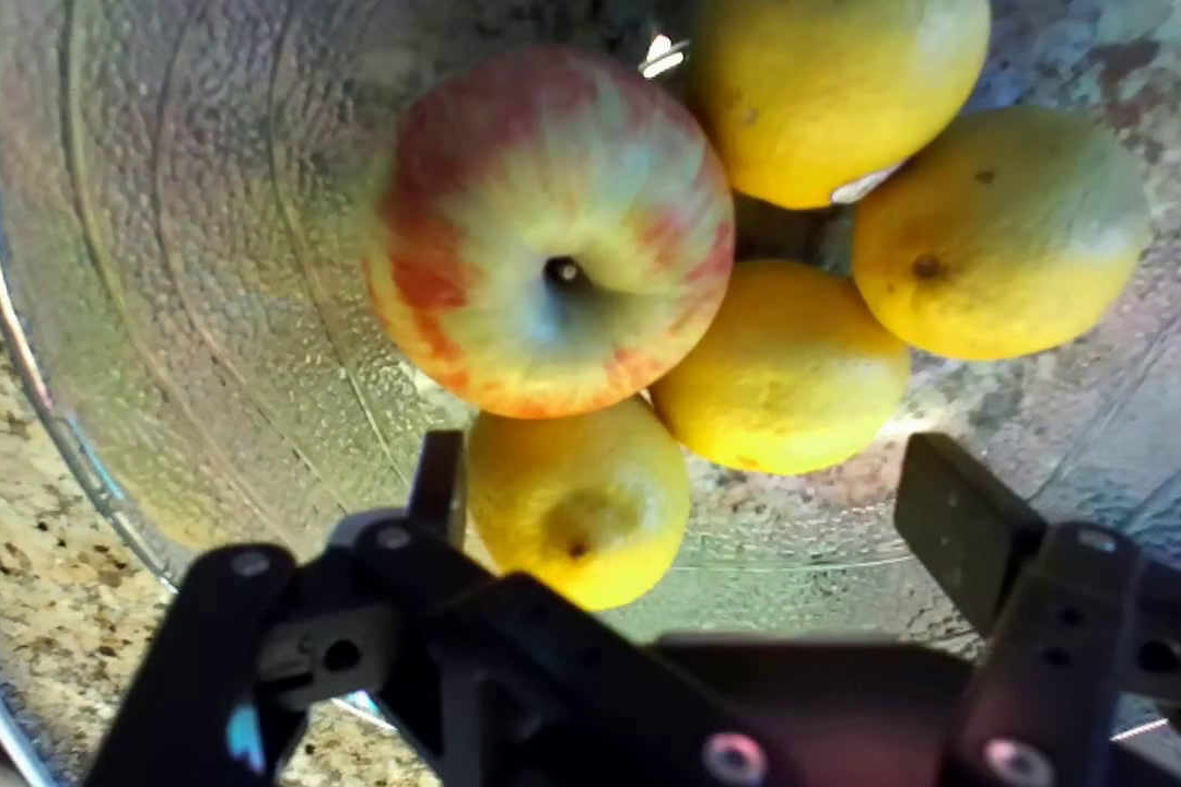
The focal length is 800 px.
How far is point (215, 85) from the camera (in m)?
0.16
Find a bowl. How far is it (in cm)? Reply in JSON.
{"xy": [174, 121], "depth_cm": 15.9}
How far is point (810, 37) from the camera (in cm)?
15.2
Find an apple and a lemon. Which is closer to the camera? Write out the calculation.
Apple: pixel (553, 227), depth ≈ 15.4 cm
Lemon: pixel (776, 400), depth ≈ 20.1 cm
Depths: 15.4 < 20.1
Answer: apple
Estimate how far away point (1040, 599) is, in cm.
9.5
